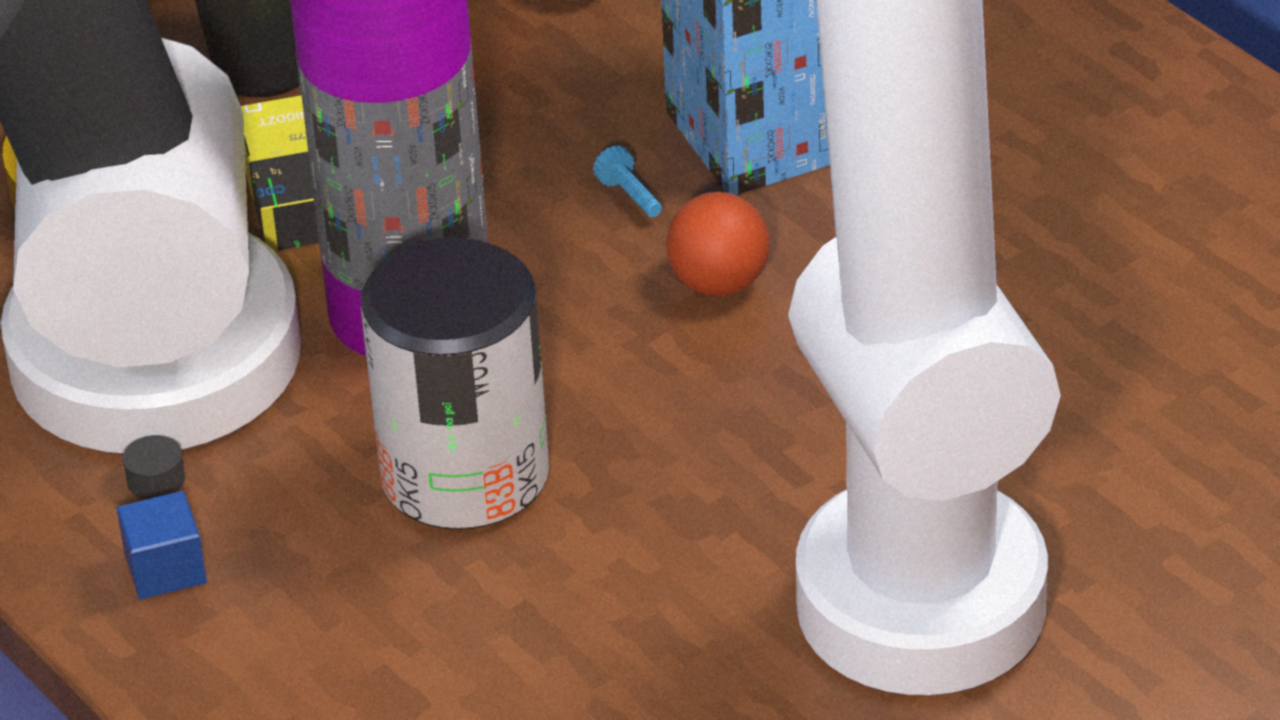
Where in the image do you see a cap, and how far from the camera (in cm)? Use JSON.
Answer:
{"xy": [154, 466], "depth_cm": 183.5}

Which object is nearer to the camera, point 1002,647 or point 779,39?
point 1002,647

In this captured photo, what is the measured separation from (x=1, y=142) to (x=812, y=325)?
52.8cm

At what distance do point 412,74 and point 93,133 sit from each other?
138 millimetres

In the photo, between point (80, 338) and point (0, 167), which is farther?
point (0, 167)

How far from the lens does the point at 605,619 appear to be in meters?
1.775

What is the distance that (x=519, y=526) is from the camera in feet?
5.969

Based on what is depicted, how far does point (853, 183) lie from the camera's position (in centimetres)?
158.4

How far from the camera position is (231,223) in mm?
1797

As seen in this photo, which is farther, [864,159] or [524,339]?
[524,339]

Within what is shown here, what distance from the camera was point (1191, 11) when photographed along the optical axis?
86.91 inches

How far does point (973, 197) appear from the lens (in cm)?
159.2

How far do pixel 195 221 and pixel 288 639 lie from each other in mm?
182

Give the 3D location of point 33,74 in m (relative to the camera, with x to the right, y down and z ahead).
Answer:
(-0.253, -0.119, 1.749)

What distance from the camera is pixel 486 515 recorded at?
181.0 cm

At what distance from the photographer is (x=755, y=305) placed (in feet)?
6.302

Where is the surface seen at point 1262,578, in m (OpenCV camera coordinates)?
(0.264, 0.093, 1.778)

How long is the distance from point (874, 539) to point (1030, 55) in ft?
1.364

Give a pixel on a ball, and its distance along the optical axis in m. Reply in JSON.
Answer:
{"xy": [717, 244], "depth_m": 1.894}
